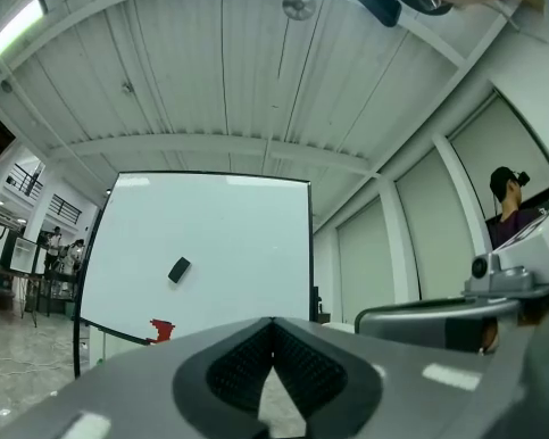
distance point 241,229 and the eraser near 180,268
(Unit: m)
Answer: 0.302m
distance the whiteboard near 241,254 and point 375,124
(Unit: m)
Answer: 1.926m
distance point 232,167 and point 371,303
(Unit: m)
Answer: 2.698m
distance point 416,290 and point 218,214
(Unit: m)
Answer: 1.960m
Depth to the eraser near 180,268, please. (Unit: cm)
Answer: 62.1cm
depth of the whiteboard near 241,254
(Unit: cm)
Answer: 67.9cm
